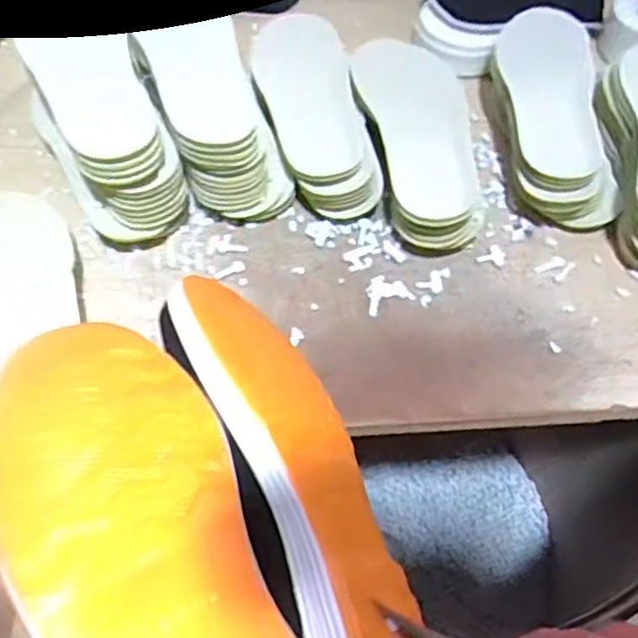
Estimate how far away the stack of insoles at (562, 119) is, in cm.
61.3
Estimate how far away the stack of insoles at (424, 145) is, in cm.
59.8
